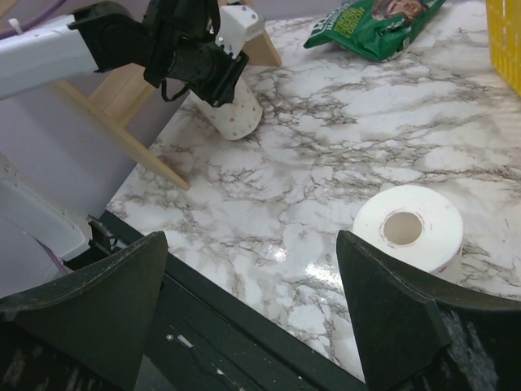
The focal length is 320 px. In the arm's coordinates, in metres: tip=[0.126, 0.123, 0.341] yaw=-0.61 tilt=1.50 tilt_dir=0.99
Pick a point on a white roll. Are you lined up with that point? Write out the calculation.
White roll: at (409, 221)
Spot straight below the gripper: (381, 353)
Gap right in the image ≈ 0.075 m
Gap up in the image ≈ 0.107 m
Image right, in the arm's axes = (cos(yaw), sin(yaw)) = (cos(-0.61), sin(-0.61)) = (0.820, -0.573)
Image up, in the arm's axes = (-sin(yaw), cos(yaw)) = (0.573, 0.820)
Move = gap right × image right + gap up × image up = 0.075 × (0.820, -0.573) + 0.107 × (0.573, 0.820) = (0.123, 0.045) m
Goal = tip + move = (0.126, 0.123) + (0.123, 0.045) = (0.249, 0.168) m
Length of the move = √(0.123² + 0.045²) = 0.131 m
Lined up (within 0.02 m)? 0.131 ≥ 0.02, so no
